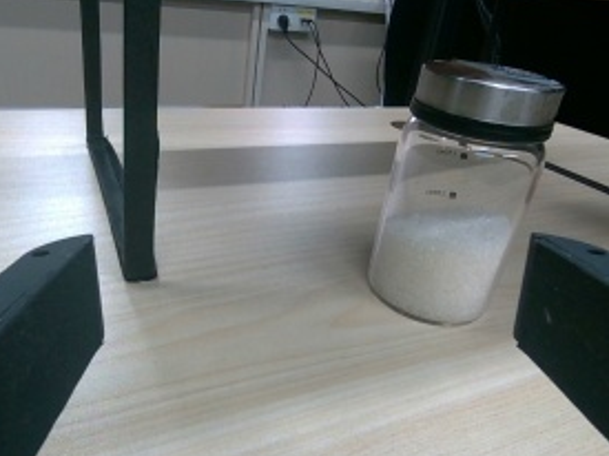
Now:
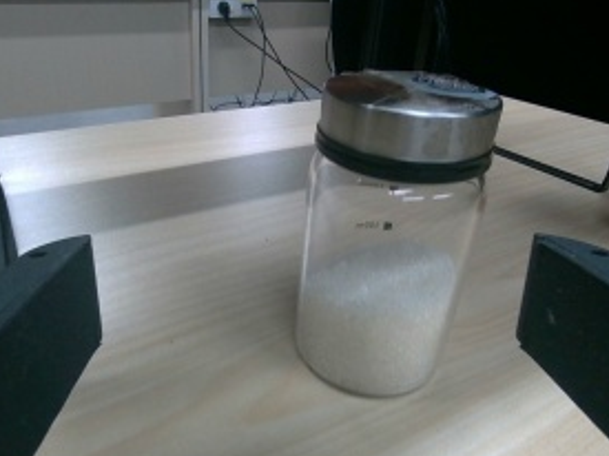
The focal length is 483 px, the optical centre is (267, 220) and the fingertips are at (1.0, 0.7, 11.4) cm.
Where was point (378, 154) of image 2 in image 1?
[463, 115]
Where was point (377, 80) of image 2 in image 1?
[464, 66]
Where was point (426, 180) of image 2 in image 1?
[499, 139]
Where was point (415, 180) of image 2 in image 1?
[490, 138]
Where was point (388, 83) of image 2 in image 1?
[473, 68]
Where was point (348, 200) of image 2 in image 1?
[431, 156]
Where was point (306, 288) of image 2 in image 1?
[386, 228]
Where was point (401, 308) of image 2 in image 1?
[467, 245]
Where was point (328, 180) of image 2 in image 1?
[414, 140]
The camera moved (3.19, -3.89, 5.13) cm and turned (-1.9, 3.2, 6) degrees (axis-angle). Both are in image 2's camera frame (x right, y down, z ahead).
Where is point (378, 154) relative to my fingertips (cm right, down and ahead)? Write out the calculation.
In image 1: (463, 115)
Lens distortion: small
With the camera's turn undone = (463, 115) rotated by (1.9, -3.2, -6) degrees = (421, 82)
Parallax in y = 82 - 154 = -72 px
Pixels from centre = 82 - 220 = -138 px
Depth = (focal length × move down - pixels from centre × move ahead) / parallax = (483 × (-3.89) - (-138) × 5.13) / (-72) = (-1878.87 - (-707.94)) / (-72) = -1170.93 / (-72) = 16.3 cm
Right of the camera = (x - centre x) × depth / focal length = (378 - 267) × 16.3 / 483 = 3.7 cm
Down from the camera = (y - centre y) × depth / focal length = (154 - 220) × 16.3 / 483 = -2.2 cm
Offset = (right, down, depth) - fingertips = (3.7, -2.2, 16.3) - (1.0, 0.7, 11.4) = (2.7, -2.9, 4.9) cm
Between the fingers? no
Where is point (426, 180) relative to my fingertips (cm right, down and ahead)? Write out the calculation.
In image 1: (499, 139)
Lens distortion: small
With the camera's turn undone = (499, 139) rotated by (1.9, -3.2, -6) degrees = (458, 103)
Parallax in y = 103 - 180 = -77 px
Pixels from centre = 103 - 220 = -117 px
Depth = (focal length × move down - pixels from centre × move ahead) / parallax = (483 × (-3.89) - (-117) × 5.13) / (-77) = (-1878.87 - (-600.21)) / (-77) = -1278.66 / (-77) = 16.6 cm
Right of the camera = (x - centre x) × depth / focal length = (426 - 267) × 16.6 / 483 = 5.5 cm
Down from the camera = (y - centre y) × depth / focal length = (180 - 220) × 16.6 / 483 = -1.4 cm
Offset = (right, down, depth) - fingertips = (5.5, -1.4, 16.6) - (1.0, 0.7, 11.4) = (4.5, -2.1, 5.2) cm
Between the fingers? no
